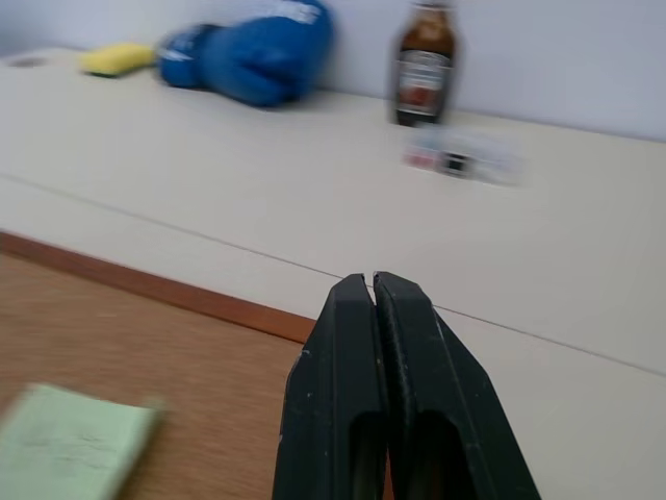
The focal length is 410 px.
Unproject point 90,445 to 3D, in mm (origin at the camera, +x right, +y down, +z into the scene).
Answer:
(-107, 87, 181)

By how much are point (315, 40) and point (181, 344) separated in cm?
45.1

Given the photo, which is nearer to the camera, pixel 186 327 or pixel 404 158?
pixel 186 327

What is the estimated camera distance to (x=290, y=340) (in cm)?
23.2

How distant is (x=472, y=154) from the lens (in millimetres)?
456

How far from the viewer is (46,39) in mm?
839

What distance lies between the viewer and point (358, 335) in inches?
2.74

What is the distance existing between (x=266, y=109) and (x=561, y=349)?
470 mm

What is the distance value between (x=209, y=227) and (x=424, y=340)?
292 mm

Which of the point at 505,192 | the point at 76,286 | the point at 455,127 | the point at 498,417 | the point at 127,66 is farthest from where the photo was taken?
the point at 127,66

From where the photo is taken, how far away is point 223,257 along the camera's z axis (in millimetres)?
305

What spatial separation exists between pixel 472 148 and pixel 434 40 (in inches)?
5.16

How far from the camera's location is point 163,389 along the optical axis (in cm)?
20.6

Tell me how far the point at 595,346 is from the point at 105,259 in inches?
13.25

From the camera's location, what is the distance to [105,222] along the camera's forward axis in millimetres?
340

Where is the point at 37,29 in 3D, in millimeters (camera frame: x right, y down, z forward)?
(-599, -456, 835)

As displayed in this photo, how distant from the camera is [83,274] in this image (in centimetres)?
27.2

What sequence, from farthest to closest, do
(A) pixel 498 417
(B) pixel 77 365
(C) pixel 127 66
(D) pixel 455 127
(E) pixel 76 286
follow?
(C) pixel 127 66 > (D) pixel 455 127 > (E) pixel 76 286 > (B) pixel 77 365 > (A) pixel 498 417

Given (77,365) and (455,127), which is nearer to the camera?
(77,365)

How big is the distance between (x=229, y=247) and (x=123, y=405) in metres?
0.144

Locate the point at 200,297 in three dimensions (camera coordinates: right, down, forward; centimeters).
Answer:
(-8.0, 3.0, 25.6)

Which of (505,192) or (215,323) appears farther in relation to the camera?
(505,192)

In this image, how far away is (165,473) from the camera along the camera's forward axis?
17.3 cm
